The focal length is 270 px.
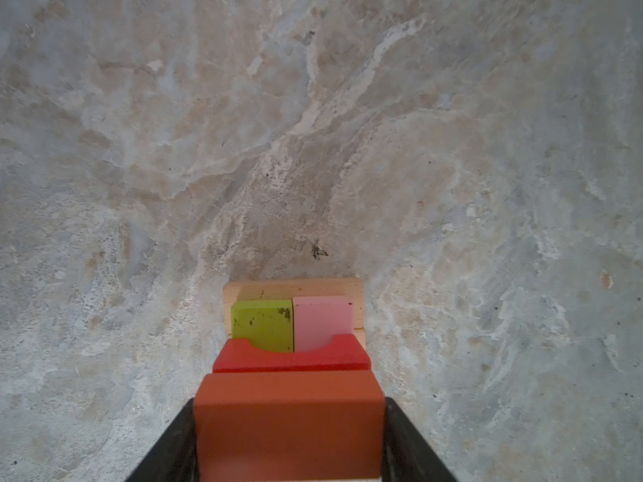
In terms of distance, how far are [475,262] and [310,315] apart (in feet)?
0.35

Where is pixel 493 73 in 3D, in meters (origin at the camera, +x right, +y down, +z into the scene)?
(0.094, -0.087, 0.170)

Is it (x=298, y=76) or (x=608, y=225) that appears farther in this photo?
(x=608, y=225)

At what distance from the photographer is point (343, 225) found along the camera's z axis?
0.16 meters

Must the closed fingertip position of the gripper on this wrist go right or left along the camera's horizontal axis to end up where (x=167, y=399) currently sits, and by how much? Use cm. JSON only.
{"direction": "left", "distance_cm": 8.1}

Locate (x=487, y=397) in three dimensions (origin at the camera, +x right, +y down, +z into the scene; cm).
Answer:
(10.1, 9.1, 17.4)

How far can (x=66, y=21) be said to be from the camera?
0.452 feet

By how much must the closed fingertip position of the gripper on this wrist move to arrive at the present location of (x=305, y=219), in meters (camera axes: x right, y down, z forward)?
(0.001, -0.067, 0.067)

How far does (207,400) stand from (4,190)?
173 millimetres

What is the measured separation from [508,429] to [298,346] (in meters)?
0.15

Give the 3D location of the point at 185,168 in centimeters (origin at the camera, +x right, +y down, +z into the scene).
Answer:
(-7.8, -3.8, 14.7)

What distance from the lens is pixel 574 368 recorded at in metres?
0.18

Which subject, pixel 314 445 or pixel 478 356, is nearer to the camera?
pixel 314 445

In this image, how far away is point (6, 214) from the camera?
0.439ft

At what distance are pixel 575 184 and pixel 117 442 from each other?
30.8cm

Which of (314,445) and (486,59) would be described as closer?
(314,445)

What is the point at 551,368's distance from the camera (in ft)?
0.59

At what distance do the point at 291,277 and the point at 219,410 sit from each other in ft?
0.30

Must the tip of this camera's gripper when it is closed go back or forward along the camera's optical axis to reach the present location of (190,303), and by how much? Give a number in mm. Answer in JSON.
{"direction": "forward", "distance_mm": 58}

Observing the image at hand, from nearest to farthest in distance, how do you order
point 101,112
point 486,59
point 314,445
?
point 314,445 < point 101,112 < point 486,59

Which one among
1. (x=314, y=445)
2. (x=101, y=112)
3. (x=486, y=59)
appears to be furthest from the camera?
(x=486, y=59)

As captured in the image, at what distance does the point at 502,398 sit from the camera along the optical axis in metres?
0.18

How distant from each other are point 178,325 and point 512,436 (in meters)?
0.22

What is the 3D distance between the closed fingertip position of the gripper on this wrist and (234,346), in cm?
3.8

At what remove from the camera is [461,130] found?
16.8 centimetres

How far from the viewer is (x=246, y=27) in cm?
15.1

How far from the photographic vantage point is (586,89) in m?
0.18
